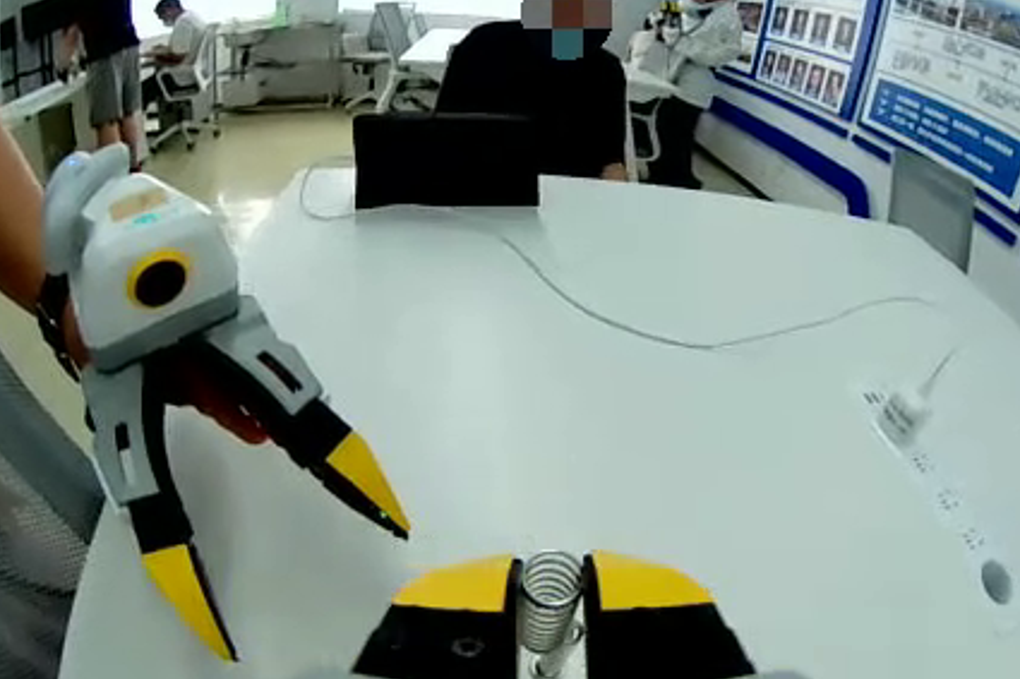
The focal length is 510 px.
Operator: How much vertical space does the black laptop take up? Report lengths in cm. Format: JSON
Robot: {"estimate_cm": 10.4}
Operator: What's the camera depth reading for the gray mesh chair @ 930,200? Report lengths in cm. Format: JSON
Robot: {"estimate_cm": 116.3}
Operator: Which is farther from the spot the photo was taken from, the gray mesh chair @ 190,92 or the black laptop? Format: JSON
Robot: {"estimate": "gray mesh chair"}
